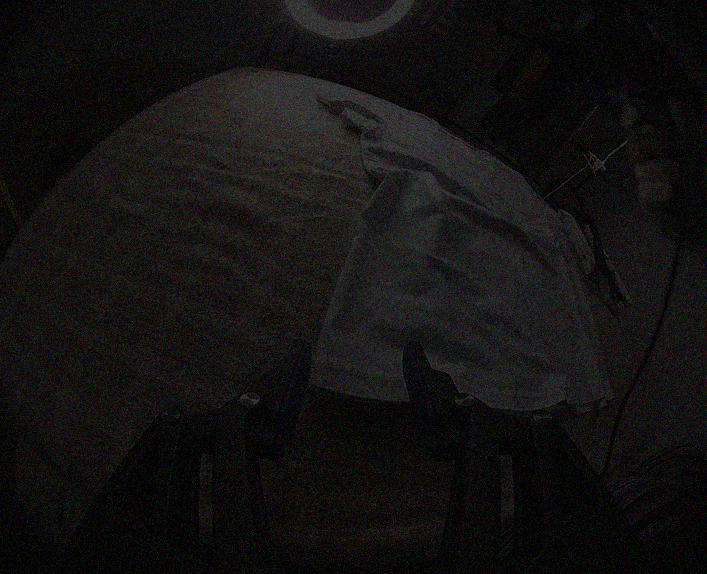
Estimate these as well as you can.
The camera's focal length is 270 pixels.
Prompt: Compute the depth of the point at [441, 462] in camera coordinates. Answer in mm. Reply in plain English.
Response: Roughly 130mm.

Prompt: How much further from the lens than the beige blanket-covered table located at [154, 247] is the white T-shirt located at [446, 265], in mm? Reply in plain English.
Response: 70mm.

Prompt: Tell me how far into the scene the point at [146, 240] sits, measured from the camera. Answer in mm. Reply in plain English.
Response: Somewhere near 141mm.

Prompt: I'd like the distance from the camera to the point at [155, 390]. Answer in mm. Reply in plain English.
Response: The camera is 102mm from the point at [155, 390].

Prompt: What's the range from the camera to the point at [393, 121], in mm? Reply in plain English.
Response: The depth is 395mm.

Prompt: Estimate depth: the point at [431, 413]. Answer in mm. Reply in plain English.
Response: I'd say 75mm.

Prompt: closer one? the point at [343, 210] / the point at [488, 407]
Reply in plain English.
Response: Pretty sure it's the point at [488, 407].

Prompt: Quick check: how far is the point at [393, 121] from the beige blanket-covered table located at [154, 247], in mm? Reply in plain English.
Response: It's about 400mm.

